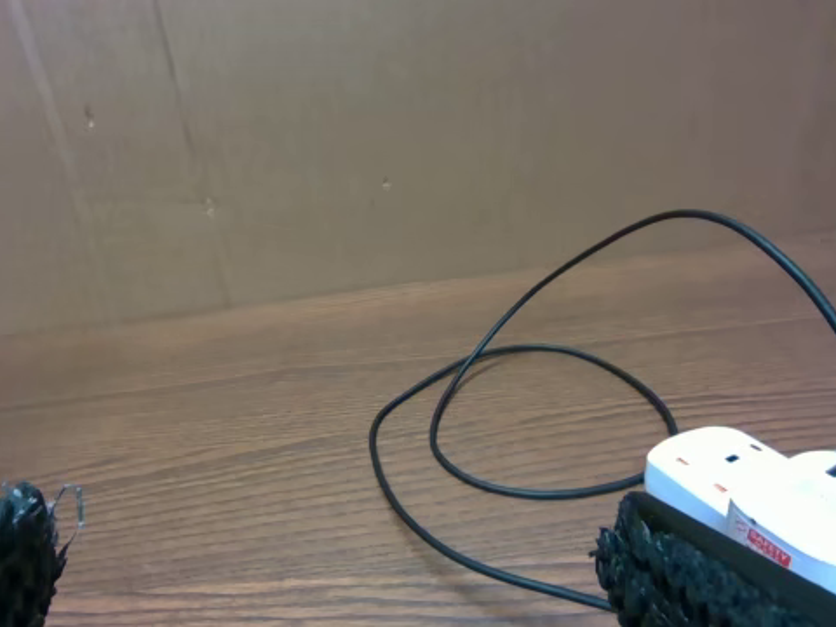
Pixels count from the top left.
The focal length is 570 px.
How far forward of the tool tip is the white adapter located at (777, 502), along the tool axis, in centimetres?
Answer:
Looks like 11.6 cm.
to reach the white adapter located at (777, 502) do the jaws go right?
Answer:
Yes
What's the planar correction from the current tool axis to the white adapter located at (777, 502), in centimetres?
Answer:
Go 18.8 cm right and 10.5 cm down.
